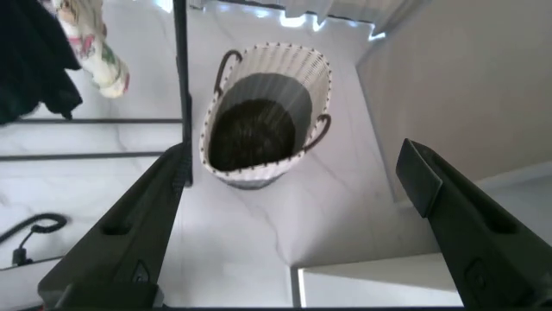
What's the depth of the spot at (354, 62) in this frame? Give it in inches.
61 inches

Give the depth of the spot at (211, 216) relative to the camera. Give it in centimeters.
109 centimeters

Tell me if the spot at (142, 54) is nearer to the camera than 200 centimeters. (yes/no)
yes

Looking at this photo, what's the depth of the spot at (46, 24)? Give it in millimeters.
486 millimeters

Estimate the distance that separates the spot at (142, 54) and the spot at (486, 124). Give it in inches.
55 inches

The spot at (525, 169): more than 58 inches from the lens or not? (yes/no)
no

